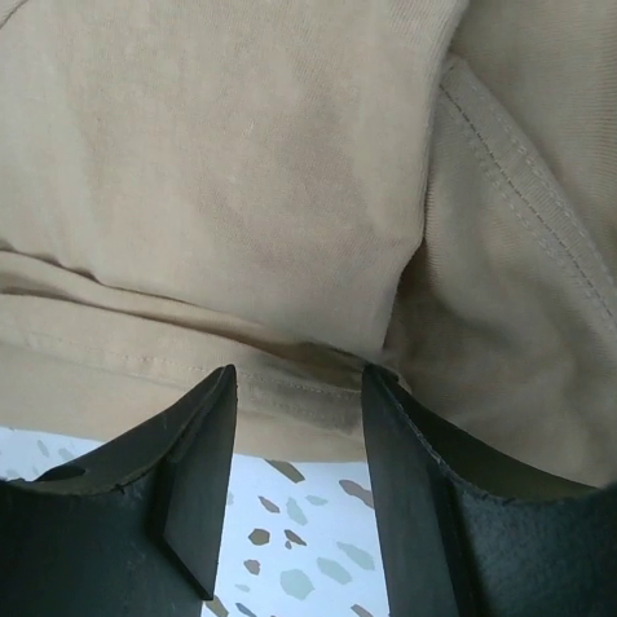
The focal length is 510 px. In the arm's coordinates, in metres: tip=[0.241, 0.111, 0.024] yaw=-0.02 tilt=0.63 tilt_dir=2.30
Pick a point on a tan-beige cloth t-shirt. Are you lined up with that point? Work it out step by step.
Tan-beige cloth t-shirt: at (144, 193)
Going straight down, the gripper lands at: (306, 370)
Gap right in the picture ≈ -0.046 m
Gap up in the picture ≈ 0.051 m
Picture right, in the arm's axes = (cos(yaw), sin(yaw)) = (cos(-0.02), sin(-0.02)) = (1.000, -0.020)
Picture up, in the arm's axes = (-sin(yaw), cos(yaw)) = (0.020, 1.000)
Move = gap right · picture right + gap up · picture up = -0.046 · (1.000, -0.020) + 0.051 · (0.020, 1.000) = (-0.045, 0.052) m
New position = tip + move = (0.241, 0.111) + (-0.045, 0.052) = (0.196, 0.163) m
Distance to move = √((-0.045)² + 0.052²) = 0.069 m
Lined up (within 0.02 m)? 0.069 ≥ 0.02, so no
